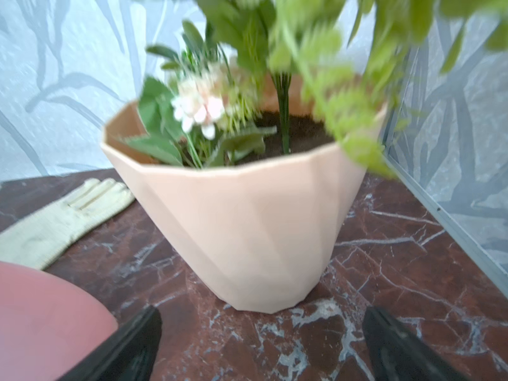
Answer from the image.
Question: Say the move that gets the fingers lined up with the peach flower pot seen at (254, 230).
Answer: Left by 5 millimetres, up by 19 millimetres

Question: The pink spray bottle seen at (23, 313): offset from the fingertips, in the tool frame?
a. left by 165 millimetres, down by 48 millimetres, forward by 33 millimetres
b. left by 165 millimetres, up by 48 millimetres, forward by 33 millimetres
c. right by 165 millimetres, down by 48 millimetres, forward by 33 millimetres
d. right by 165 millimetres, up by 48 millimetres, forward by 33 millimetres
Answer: a

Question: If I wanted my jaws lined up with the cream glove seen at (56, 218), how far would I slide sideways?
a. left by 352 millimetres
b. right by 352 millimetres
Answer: a

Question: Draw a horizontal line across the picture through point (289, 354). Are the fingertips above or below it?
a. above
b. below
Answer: a

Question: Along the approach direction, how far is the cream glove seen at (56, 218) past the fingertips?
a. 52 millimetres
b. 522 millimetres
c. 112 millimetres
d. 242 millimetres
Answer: d

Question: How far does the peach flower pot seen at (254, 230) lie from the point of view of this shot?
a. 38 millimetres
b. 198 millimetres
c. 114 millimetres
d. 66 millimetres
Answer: c

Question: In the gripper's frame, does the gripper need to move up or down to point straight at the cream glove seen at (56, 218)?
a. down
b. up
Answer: a

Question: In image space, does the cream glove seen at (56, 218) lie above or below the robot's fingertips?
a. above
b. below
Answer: a

